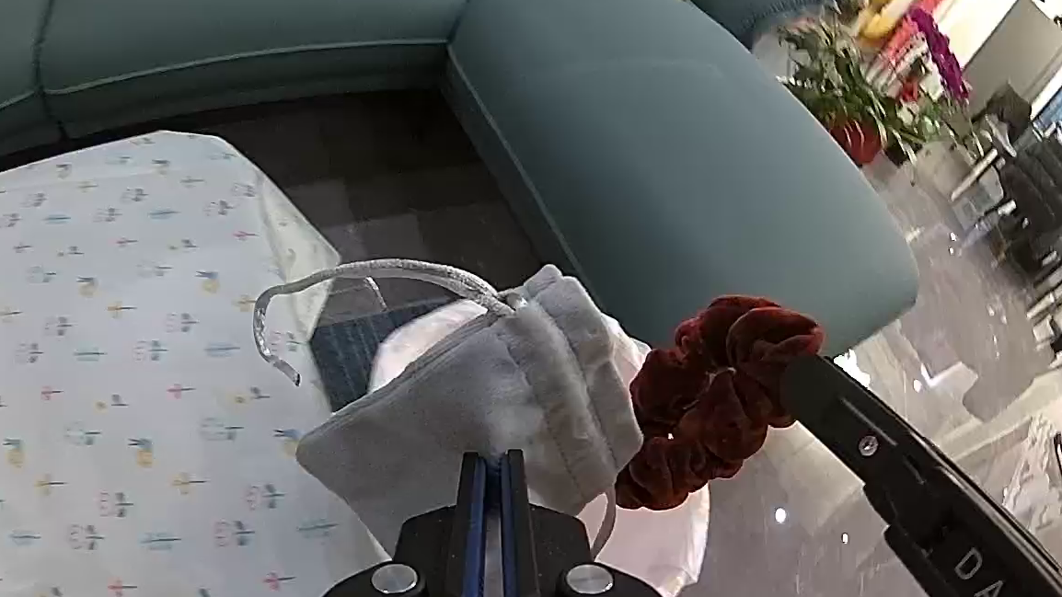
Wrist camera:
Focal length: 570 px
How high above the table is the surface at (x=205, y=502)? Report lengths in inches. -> 0.0
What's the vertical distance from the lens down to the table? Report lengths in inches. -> 13.5
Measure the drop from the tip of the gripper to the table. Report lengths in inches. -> 8.7
